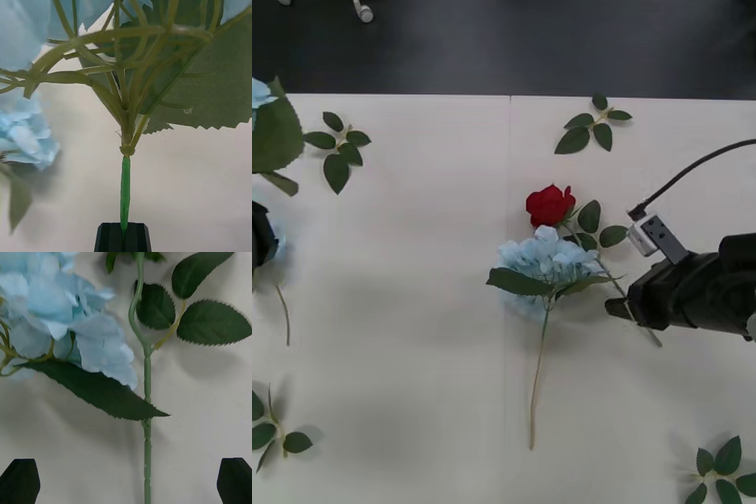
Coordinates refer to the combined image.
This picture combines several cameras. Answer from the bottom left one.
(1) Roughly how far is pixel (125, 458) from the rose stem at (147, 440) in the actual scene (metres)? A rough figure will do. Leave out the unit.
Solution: 0.03
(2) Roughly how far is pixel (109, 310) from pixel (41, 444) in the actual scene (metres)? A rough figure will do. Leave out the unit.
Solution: 0.14
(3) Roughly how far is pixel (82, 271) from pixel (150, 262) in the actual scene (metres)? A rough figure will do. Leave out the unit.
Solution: 0.07
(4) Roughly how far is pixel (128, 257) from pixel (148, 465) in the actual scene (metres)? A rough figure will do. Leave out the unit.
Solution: 0.18
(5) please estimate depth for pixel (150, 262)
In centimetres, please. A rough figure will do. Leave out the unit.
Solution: 18
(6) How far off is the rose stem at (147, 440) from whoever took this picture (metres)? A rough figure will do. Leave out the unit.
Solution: 0.17
